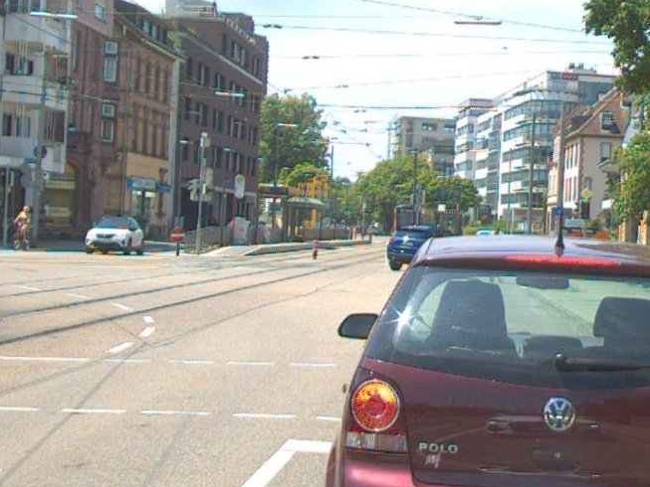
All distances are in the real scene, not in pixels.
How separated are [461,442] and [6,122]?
76.4 m

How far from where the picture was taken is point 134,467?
9942 mm

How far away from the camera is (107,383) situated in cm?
1515

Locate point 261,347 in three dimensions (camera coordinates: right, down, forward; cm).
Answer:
(-77, 121, 1991)

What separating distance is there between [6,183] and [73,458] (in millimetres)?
63016

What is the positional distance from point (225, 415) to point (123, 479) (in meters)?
3.13

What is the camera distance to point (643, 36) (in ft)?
92.2

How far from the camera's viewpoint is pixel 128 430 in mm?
11764

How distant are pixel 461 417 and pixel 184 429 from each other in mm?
6446

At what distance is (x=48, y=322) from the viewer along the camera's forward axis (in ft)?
79.0

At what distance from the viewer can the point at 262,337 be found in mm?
21694

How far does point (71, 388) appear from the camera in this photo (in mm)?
14715

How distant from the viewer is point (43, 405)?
13.4m

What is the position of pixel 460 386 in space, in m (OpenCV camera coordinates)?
(0.45, 0.46, 5.37)

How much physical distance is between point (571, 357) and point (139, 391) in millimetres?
9212

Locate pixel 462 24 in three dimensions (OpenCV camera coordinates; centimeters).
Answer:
(500, -763, 5841)

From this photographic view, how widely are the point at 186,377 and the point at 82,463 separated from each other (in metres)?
5.58

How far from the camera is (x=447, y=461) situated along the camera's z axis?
5407mm
